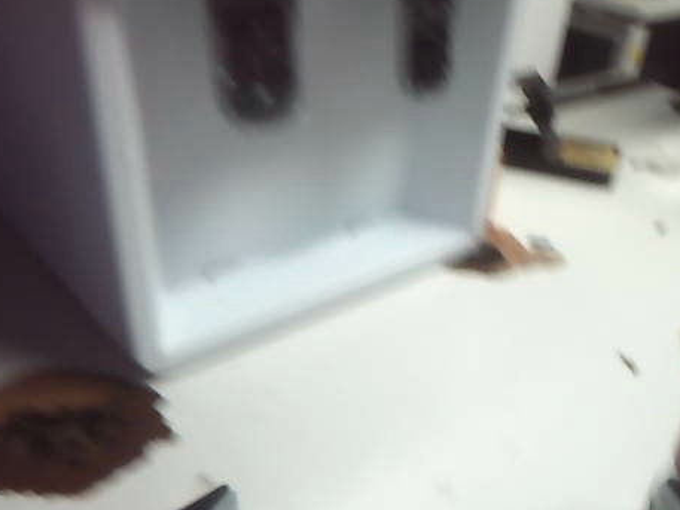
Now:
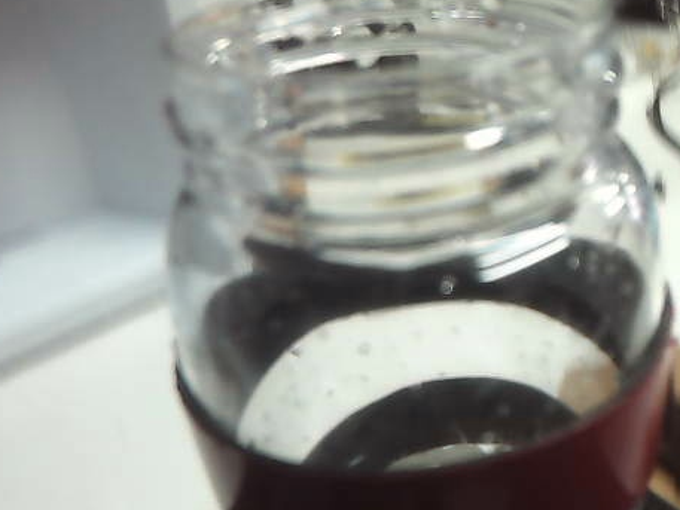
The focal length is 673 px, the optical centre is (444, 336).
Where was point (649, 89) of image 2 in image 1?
out of view
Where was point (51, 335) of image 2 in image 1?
[392, 276]
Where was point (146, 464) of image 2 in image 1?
[462, 345]
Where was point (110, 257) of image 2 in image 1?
[413, 238]
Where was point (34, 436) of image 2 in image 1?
[394, 327]
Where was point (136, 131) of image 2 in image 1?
[450, 169]
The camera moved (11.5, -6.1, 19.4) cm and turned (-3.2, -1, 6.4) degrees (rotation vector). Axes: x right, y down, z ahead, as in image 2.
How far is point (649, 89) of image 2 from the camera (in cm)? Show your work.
In image 1: out of view, so can't triangulate
Depth by eye ≈ 45.9 cm
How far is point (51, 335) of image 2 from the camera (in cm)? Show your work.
In image 1: (392, 276)
Lens distortion: small
Corrected for the turn = (392, 276) rotated by (3.2, 1, -6.4) degrees = (395, 244)
Shift in x = 395 − 51 = 344 px
Pixels from centre = 395 − 444 = -49 px
Depth = (focal length × move right − pixels from centre × move ahead) ÷ shift = (673 × 11.5 − (-49) × 19.4) ÷ 344 = (7739.5 − (-950.6)) ÷ 344 = 8690.1 ÷ 344 = 25.3 cm
